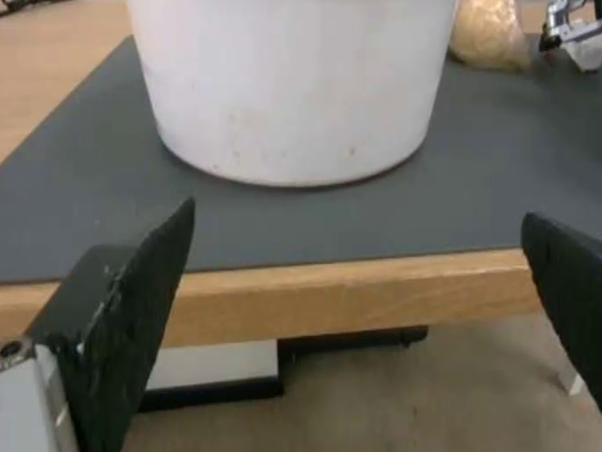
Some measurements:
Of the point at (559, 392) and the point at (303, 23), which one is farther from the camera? The point at (559, 392)
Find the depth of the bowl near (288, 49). 194 millimeters
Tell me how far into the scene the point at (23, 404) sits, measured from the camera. 68 millimeters
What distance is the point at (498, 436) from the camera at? 1083 millimeters
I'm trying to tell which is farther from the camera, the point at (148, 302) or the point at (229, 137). The point at (229, 137)
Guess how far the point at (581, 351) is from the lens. 99 millimeters
